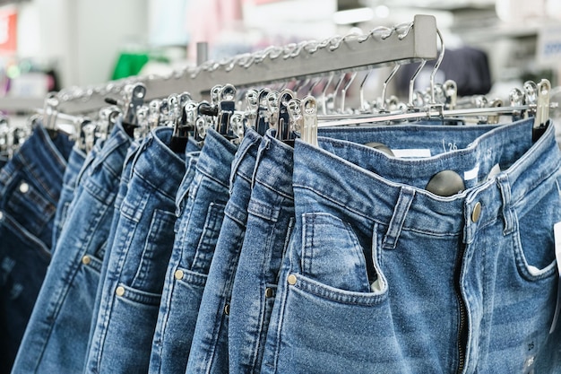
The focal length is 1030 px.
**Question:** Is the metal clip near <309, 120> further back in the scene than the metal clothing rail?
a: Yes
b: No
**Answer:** b: No

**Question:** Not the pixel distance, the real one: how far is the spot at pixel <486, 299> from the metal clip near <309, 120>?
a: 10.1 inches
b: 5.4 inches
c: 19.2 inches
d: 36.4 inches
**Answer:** a: 10.1 inches

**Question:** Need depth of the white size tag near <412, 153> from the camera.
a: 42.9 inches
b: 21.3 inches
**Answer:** a: 42.9 inches

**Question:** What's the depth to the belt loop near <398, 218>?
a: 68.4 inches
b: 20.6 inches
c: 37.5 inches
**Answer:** c: 37.5 inches

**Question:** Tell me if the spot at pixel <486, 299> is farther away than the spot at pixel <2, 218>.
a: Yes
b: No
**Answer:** b: No

